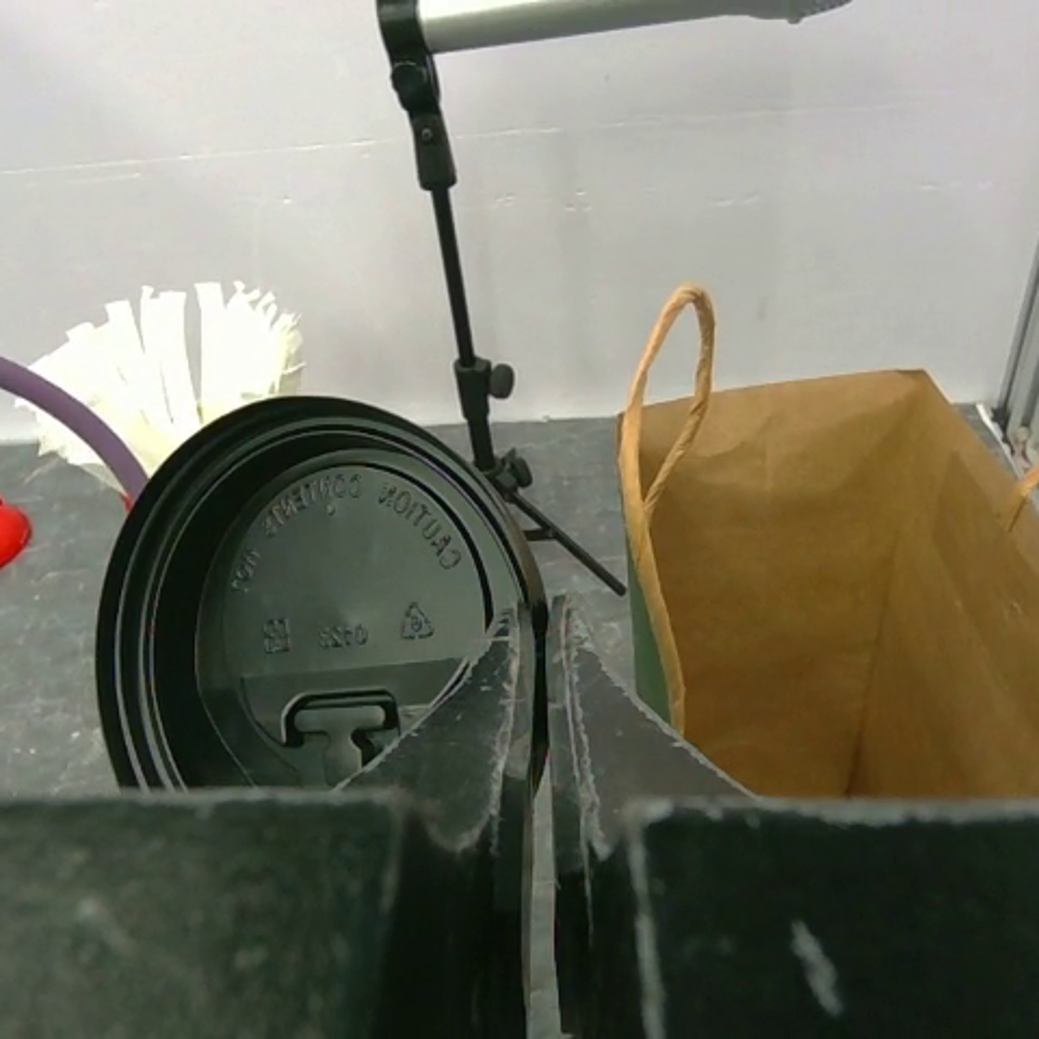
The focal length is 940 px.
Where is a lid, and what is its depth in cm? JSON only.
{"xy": [319, 568], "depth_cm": 17.6}
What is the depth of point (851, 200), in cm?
69.6
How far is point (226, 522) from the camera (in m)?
0.179
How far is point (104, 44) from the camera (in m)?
0.671
